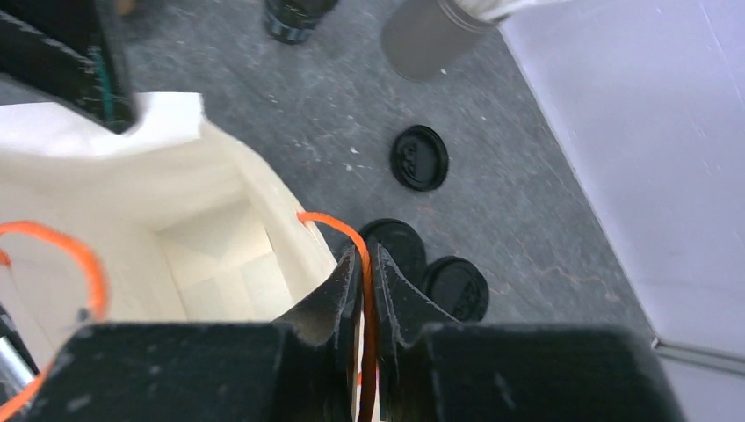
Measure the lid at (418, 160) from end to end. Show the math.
Real size ≈ 8.9 cm
Endpoints: (410, 187), (430, 128)
Apparent size = sqrt((430 - 410)^2 + (187 - 128)^2) = 62 px
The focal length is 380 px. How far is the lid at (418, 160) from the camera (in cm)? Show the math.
Depth = focal length * real size / apparent size = 380 * 8.9 / 62 = 54.5 cm
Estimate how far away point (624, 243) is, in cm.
69.2
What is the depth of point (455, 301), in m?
0.428
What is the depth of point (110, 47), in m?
0.148
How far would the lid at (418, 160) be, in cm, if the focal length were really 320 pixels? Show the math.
Depth = focal length * real size / apparent size = 320 * 8.9 / 62 = 45.9 cm
